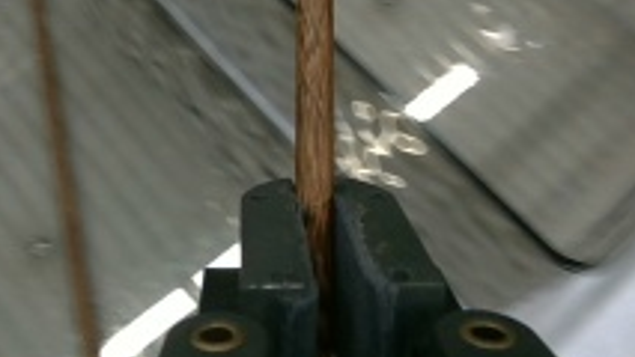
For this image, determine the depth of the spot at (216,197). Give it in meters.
It's roughly 0.254 m from the lens.
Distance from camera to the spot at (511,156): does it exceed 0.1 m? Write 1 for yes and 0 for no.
1
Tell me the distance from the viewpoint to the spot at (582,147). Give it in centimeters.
Estimated at 27.7 cm.
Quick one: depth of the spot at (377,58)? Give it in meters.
Maybe 0.285 m.
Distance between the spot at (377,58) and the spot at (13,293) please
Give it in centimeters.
Best guess: 17.7 cm.
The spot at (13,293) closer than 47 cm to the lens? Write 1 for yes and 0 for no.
1
